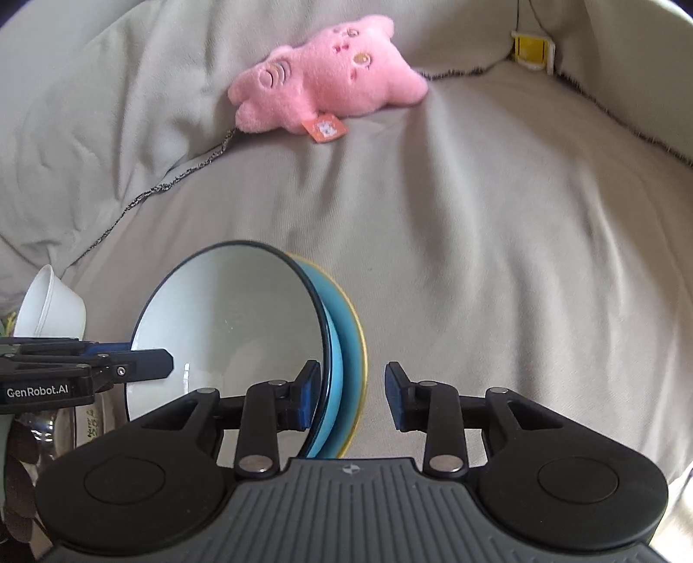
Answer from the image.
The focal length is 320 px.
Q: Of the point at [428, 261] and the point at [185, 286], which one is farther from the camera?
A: The point at [428, 261]
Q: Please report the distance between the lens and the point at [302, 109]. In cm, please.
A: Approx. 34.1 cm
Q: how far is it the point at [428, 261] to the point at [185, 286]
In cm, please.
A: Approx. 16.3 cm
